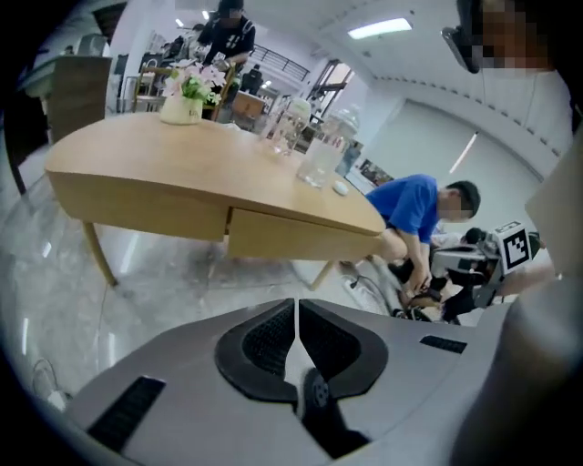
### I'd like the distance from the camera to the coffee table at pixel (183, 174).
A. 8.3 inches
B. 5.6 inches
B

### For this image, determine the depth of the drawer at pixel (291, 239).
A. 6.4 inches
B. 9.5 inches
B

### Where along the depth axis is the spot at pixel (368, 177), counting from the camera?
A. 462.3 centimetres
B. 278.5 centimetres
B

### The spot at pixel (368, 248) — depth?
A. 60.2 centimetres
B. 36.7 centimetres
B

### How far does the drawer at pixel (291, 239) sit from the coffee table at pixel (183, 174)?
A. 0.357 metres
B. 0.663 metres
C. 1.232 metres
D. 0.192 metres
D

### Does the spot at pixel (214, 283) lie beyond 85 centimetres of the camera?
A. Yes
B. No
B

